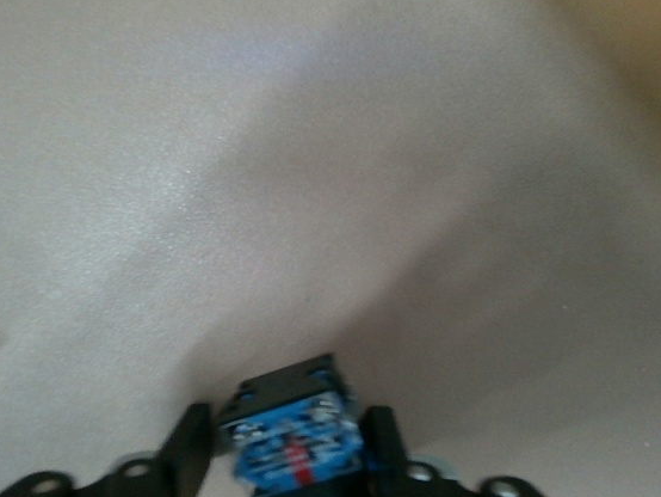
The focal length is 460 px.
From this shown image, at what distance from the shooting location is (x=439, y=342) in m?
0.147

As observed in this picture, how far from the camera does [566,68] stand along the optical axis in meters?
0.135

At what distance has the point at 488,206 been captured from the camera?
14.1 centimetres

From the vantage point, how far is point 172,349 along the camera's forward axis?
0.149 metres

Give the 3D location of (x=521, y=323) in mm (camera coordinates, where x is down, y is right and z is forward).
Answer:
(24, 61, 146)

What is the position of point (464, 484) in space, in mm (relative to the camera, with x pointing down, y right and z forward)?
(80, 46, 154)

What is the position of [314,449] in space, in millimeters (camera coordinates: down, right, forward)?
(54, -4, 121)

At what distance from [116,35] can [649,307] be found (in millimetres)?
183

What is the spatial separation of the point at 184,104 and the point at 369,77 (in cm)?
5.5

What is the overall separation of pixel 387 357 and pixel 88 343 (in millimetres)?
98

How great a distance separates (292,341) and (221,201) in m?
0.050

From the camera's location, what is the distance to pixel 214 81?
5.40 inches

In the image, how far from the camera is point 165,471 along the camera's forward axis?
0.382ft

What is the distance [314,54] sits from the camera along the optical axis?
0.445ft

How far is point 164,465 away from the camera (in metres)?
0.117

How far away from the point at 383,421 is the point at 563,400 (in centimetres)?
6.1

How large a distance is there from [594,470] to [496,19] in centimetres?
14.7

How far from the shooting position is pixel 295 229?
143 mm
